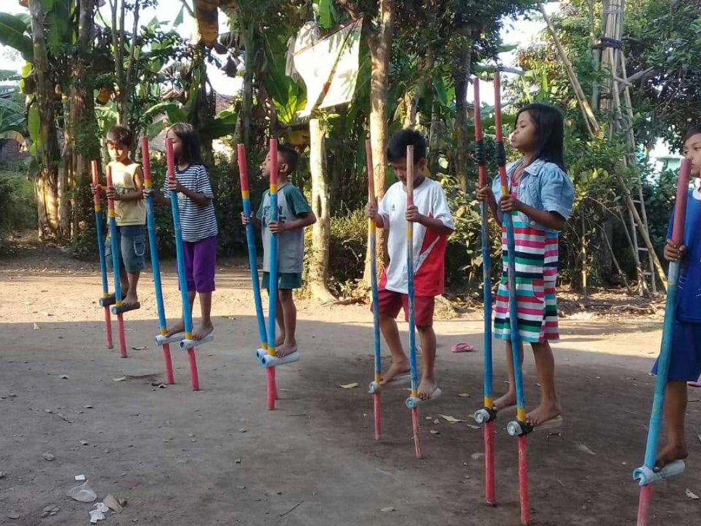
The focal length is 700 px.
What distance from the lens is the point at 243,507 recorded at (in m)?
2.78

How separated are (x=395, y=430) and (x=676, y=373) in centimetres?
150

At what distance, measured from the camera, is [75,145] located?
11744 millimetres

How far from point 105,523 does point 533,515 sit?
164 centimetres

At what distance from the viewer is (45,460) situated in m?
3.17

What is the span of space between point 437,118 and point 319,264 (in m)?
3.87

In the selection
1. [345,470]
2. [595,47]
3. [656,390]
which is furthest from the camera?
[595,47]

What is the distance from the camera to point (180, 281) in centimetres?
457

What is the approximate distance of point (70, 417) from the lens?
3807mm

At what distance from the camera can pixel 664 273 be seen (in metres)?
9.83

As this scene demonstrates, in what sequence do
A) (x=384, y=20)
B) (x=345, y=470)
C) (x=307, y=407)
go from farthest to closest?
(x=384, y=20), (x=307, y=407), (x=345, y=470)

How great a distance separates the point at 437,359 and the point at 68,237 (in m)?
8.80

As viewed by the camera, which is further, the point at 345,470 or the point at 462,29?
the point at 462,29

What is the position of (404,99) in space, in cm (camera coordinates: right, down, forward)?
(74, -223, 961)

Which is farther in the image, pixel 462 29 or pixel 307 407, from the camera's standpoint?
pixel 462 29

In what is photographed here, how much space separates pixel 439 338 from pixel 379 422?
10.4ft

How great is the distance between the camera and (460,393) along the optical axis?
4660 millimetres

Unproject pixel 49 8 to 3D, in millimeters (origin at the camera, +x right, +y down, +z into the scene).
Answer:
(-5117, -4319, 11979)

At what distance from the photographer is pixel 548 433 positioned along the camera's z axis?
150 inches

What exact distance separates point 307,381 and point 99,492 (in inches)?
84.8

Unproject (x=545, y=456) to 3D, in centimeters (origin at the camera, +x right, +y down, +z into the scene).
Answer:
(96, 95, 346)

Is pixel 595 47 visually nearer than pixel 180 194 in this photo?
No

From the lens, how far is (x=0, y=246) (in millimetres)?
11190
